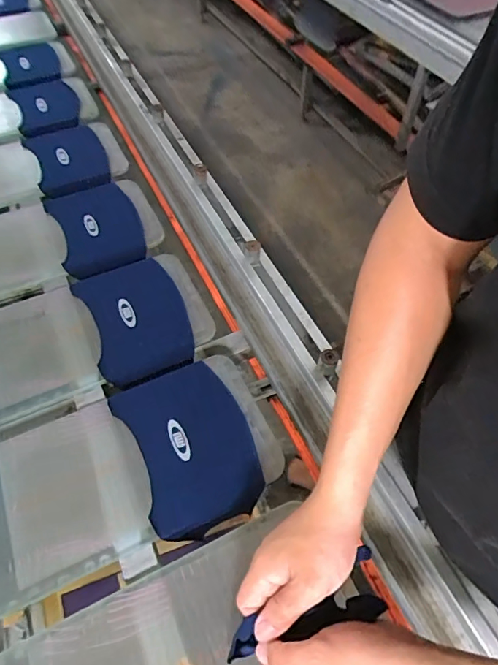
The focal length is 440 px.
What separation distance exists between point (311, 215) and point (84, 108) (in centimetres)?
128.2

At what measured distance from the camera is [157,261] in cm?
74.6

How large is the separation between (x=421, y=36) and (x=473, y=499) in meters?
1.49

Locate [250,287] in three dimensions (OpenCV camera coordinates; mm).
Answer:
(3, -72, 704)

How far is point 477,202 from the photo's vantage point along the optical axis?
28.6 centimetres

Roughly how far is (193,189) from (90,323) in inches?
12.70

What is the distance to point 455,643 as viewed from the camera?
1.460 ft

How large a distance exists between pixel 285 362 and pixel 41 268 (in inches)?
17.19

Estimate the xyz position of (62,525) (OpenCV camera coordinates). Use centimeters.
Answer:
(-22.0, 22.7, 51.6)

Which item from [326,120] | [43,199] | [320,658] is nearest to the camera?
[320,658]

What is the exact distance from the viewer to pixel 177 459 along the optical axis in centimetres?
55.8

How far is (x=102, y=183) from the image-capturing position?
859 millimetres

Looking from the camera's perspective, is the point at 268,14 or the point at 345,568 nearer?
the point at 345,568

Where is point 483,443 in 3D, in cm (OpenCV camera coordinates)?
(15.4, 7.3, 28.9)

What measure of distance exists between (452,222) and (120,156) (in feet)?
2.56

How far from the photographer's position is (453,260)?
34.7cm

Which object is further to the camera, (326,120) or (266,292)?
(326,120)

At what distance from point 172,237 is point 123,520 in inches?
50.11

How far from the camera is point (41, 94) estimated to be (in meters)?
1.02

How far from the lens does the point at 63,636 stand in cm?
45.1

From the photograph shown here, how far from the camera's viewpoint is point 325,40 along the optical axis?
1961mm

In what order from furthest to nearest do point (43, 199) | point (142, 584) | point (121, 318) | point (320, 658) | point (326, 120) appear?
1. point (326, 120)
2. point (43, 199)
3. point (121, 318)
4. point (142, 584)
5. point (320, 658)
